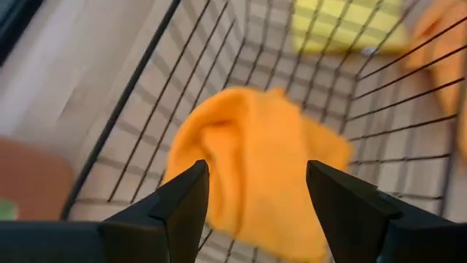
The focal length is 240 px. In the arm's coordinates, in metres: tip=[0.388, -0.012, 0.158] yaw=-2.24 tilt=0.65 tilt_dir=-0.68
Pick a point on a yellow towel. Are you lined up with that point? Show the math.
Yellow towel: pixel (263, 164)
Spot straight below the gripper: (246, 192)
Gap right in the picture ≈ 0.016 m
Gap up in the picture ≈ 0.024 m
Picture right, in the arm's axes = (cos(yaw), sin(yaw)) = (cos(-2.24), sin(-2.24)) = (-0.620, -0.784)
Picture up, in the arm's axes = (-sin(yaw), cos(yaw)) = (0.784, -0.620)
Move = gap right × picture right + gap up × picture up = 0.016 × (-0.620, -0.784) + 0.024 × (0.784, -0.620) = (0.009, -0.027) m
New position = tip + move = (0.388, -0.012) + (0.009, -0.027) = (0.397, -0.039) m
Length of the move = √(0.009² + (-0.027)²) = 0.028 m
Lined up (within 0.02 m)? 0.028 ≥ 0.02, so no
